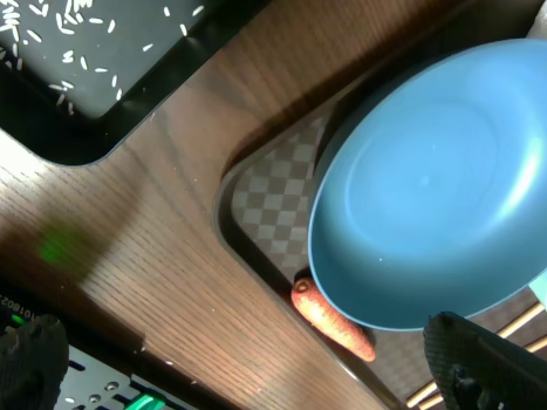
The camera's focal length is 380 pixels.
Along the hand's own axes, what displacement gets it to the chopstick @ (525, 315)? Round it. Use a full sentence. The gripper should go 11 inches right, 8 inches down and 9 inches forward.
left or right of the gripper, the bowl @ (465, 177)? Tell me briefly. The answer is right.
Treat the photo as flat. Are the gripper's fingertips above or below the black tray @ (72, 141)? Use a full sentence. In the photo, the gripper's fingertips are below the black tray @ (72, 141).
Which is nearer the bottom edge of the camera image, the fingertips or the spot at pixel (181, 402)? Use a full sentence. The spot at pixel (181, 402) is closer to the bottom edge than the fingertips.
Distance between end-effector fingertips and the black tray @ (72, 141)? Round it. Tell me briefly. Something like 6 inches.
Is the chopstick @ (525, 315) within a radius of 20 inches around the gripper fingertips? yes
